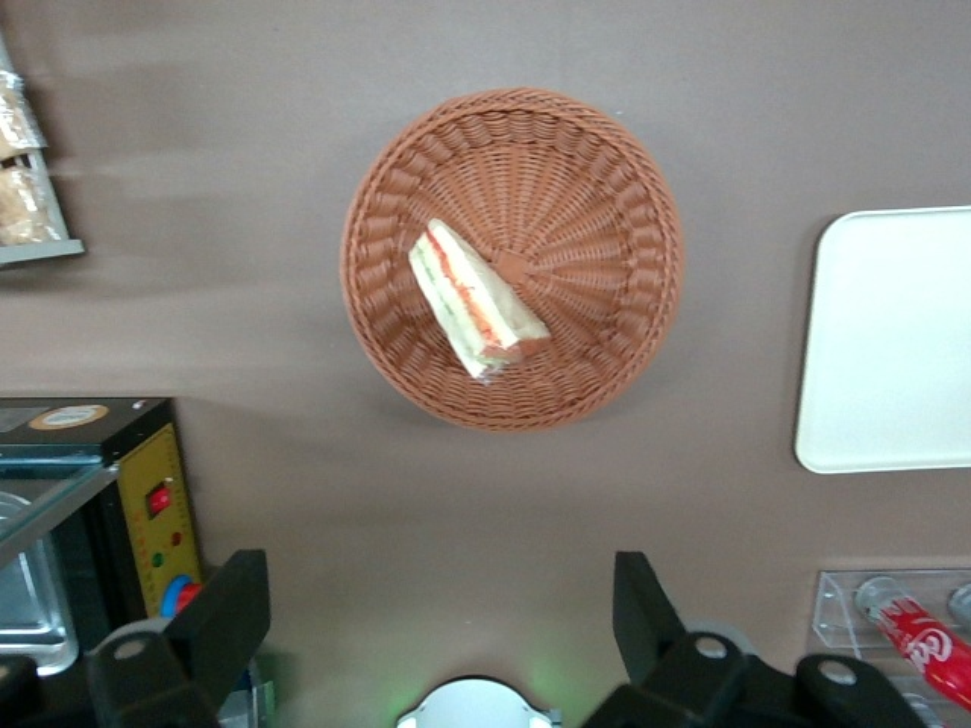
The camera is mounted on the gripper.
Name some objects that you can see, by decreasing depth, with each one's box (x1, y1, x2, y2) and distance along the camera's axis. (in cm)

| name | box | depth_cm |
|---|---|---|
| clear plastic bin | [807, 569, 971, 728] | 67.6 |
| white tray | [795, 206, 971, 473] | 58.8 |
| red soda bottle | [856, 576, 971, 711] | 55.7 |
| gray rack | [0, 36, 85, 267] | 53.3 |
| brown wicker basket | [341, 88, 683, 431] | 52.3 |
| packaged bread | [408, 218, 549, 381] | 46.0 |

